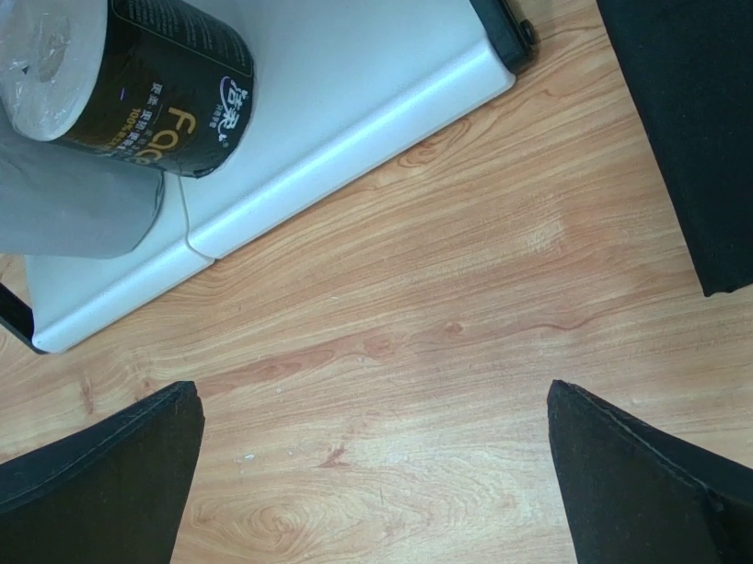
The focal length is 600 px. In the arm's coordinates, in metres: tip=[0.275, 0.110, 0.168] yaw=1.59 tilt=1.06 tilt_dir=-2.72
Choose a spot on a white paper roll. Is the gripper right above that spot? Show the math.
White paper roll: pixel (52, 32)
Spot straight below the gripper: (570, 377)
Offset right in the image ≈ -0.209 m
Offset up in the image ≈ 0.174 m
Image right, in the arm's axes = (cos(yaw), sin(yaw)) = (cos(1.59), sin(1.59)) = (-0.019, 1.000)
Image up, in the arm's axes = (-sin(yaw), cos(yaw)) = (-1.000, -0.019)
Move = offset right × image right + offset up × image up = -0.209 × (-0.019, 1.000) + 0.174 × (-1.000, -0.019) = (-0.170, -0.212) m
Goal = tip + move = (0.275, 0.110) + (-0.170, -0.212) = (0.105, -0.102) m
Distance to move = √((-0.170)² + (-0.212)²) = 0.272 m
Lined up (within 0.02 m)? 0.272 ≥ 0.02, so no
